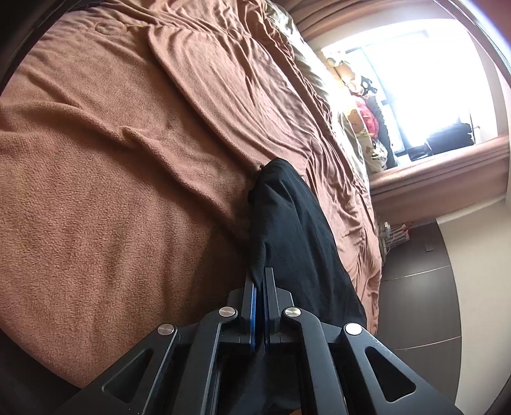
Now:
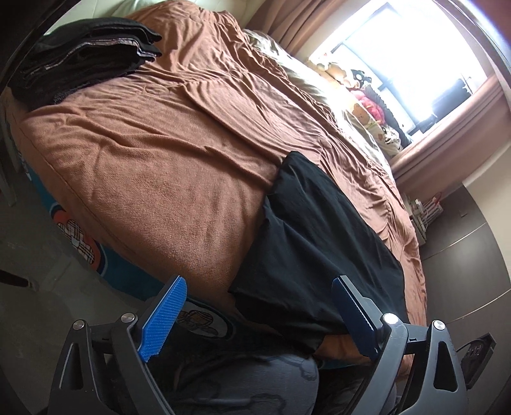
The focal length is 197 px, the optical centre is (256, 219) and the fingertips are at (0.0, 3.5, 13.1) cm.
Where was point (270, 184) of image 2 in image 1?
[227, 213]
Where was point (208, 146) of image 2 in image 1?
[130, 130]
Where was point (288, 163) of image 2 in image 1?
[278, 177]
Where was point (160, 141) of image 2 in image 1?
[51, 115]
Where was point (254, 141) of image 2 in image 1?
[222, 128]
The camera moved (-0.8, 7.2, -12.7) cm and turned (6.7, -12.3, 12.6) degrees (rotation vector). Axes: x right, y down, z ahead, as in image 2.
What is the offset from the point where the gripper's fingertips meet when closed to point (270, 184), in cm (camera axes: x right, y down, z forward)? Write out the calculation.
Same point in image 1: (227, 213)
Lens distortion: small
Corrected for the turn = (227, 213) rotated by (-6.7, 12.3, -12.6) degrees = (271, 238)
Parallax in y = 238 - 184 = 54 px
Pixels from centre = 238 - 219 = 19 px
Depth = (focal length * move down - pixels from centre * move ahead) / parallax = (197 * 7.2 - 19 * (-12.7)) / 54 = (1418.4 - (-241.3)) / 54 = 1659.7 / 54 = 30.7 cm
Right of the camera = (x - centre x) * depth / focal length = (270 - 256) * 30.7 / 197 = 2.2 cm
Down from the camera = (y - centre y) * depth / focal length = (184 - 219) * 30.7 / 197 = -5.5 cm
Offset = (right, down, depth) - fingertips = (2.2, -5.5, 30.7) - (0.0, 3.5, 13.1) = (2.2, -9.0, 17.6) cm
Would the fingertips close on that exact spot? no
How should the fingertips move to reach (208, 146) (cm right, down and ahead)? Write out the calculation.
Same point in image 1: (130, 130)
Lens distortion: significant, but it mostly cancels in the depth
Corrected for the turn = (130, 130) rotated by (-6.7, 12.3, -12.6) degrees = (175, 185)
Parallax in y = 185 - 146 = 39 px
Pixels from centre = 185 - 219 = -34 px
Depth = (focal length * move down - pixels from centre * move ahead) / parallax = (197 * 7.2 - (-34) * (-12.7)) / 39 = (1418.4 - 431.8) / 39 = 986.6 / 39 = 25.3 cm
Right of the camera: about -6.6 cm
Down from the camera: about -10.1 cm
Offset = (right, down, depth) - fingertips = (-6.6, -10.1, 25.3) - (0.0, 3.5, 13.1) = (-6.6, -13.6, 12.2) cm
Would the fingertips close on that exact spot? no
